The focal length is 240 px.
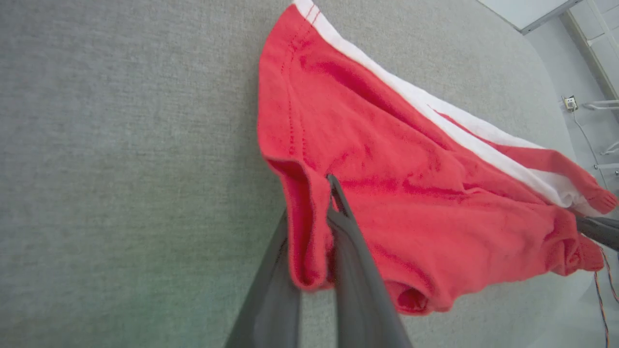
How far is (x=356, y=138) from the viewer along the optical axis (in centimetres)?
15.0

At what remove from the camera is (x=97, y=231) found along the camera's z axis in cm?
9.0

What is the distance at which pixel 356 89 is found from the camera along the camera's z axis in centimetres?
16.6

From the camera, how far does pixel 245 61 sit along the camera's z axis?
0.440 feet

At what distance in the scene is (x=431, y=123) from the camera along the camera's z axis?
19.1 cm

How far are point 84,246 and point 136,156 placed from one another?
39 mm

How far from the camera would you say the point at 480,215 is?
7.32 inches

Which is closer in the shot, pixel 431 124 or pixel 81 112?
pixel 81 112

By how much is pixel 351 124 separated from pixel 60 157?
14.0 centimetres

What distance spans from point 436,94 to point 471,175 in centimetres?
7.7

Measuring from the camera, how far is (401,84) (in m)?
0.190

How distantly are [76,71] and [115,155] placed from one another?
40 mm

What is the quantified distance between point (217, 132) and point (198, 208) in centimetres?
3.8

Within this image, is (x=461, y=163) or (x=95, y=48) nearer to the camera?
(x=95, y=48)

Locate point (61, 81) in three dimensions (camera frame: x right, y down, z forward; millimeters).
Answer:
(-101, -35, 94)

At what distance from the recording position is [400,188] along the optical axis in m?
0.163

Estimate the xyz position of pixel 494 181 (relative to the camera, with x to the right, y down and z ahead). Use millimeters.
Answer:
(163, 14, 204)

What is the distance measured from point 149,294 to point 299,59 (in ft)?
0.473

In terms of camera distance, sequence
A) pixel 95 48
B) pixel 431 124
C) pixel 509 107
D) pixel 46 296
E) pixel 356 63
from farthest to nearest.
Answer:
pixel 509 107, pixel 431 124, pixel 356 63, pixel 95 48, pixel 46 296

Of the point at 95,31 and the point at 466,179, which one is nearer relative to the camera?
the point at 95,31

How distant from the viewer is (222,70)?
12.7 centimetres

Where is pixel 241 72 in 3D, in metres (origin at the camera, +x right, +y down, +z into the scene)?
(-0.036, -0.051, 0.131)

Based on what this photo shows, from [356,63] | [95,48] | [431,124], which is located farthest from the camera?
[431,124]
